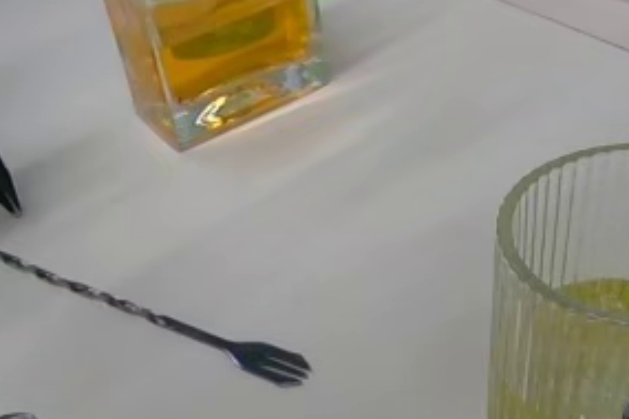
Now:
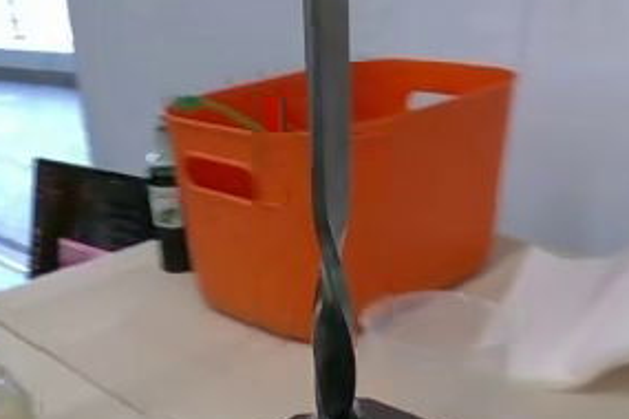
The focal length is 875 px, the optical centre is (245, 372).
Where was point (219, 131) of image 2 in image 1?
out of view
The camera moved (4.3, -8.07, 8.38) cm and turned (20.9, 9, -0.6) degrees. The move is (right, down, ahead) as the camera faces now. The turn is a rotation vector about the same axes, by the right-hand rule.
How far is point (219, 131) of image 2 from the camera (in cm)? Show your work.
Match in image 1: out of view, so can't triangulate
Estimated depth ≈ 55.3 cm
